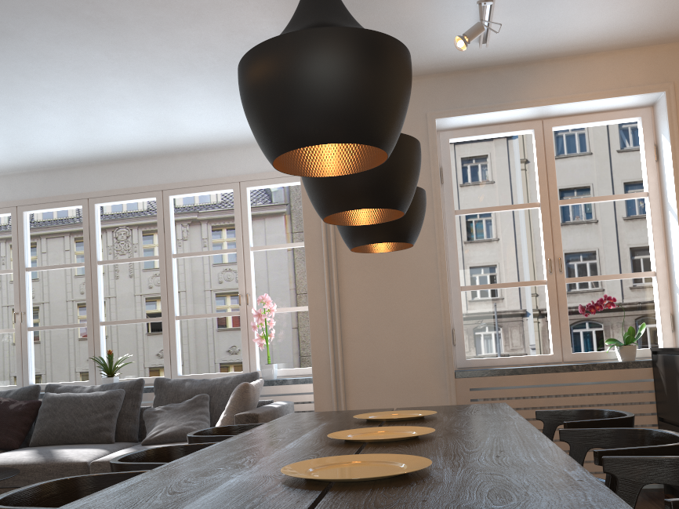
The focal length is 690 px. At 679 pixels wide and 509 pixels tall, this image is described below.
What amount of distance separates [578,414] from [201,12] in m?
2.72

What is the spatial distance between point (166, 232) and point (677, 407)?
13.4 ft

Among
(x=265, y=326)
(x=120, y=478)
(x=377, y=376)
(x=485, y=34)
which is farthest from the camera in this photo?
(x=265, y=326)

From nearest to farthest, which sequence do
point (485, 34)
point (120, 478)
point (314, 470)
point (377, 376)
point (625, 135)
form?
point (314, 470), point (120, 478), point (485, 34), point (377, 376), point (625, 135)

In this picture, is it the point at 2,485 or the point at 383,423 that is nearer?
the point at 383,423

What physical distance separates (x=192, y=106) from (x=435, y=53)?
174cm

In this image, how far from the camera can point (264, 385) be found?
5295 mm

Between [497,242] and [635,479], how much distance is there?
54262mm

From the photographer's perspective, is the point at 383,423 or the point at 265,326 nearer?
the point at 383,423

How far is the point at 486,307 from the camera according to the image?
5410cm

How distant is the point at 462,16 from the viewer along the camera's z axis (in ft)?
13.1

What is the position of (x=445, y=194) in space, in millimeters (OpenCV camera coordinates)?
(735, -409, 4889)

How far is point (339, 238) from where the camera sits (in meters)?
4.72

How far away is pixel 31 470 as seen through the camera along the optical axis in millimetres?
4214

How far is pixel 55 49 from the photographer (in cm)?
399

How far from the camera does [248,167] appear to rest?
5894 mm

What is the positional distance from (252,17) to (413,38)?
98 cm

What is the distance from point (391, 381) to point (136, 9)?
2.66 metres

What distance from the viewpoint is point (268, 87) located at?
5.01ft

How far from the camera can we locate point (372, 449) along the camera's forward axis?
77.5 inches

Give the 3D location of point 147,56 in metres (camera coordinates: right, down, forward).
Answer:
(-1.13, -1.16, 4.16)

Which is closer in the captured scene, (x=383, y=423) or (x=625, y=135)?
(x=383, y=423)

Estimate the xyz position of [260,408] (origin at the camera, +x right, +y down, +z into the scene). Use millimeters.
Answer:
(-509, 993, 4408)
